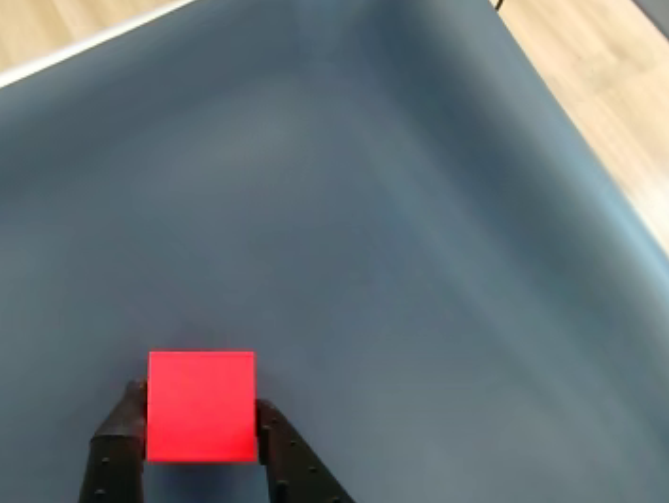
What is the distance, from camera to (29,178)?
0.499 feet

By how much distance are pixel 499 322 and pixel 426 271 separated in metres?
0.029

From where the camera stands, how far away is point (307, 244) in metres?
0.171

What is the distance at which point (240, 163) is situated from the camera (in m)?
0.175

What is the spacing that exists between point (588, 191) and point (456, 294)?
58mm

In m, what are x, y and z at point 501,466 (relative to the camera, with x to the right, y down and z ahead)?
(0.052, 0.069, 0.160)

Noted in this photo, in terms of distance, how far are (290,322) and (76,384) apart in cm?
7.5

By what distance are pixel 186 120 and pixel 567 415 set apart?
0.549 ft

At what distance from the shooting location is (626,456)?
0.170 m

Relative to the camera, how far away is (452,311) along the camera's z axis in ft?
0.574

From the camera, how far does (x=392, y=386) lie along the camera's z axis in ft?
0.525

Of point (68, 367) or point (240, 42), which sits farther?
point (240, 42)

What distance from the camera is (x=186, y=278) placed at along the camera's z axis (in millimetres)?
155

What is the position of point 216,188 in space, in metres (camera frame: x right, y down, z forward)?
(-0.043, -0.023, 0.169)

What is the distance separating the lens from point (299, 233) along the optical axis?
17.1 centimetres
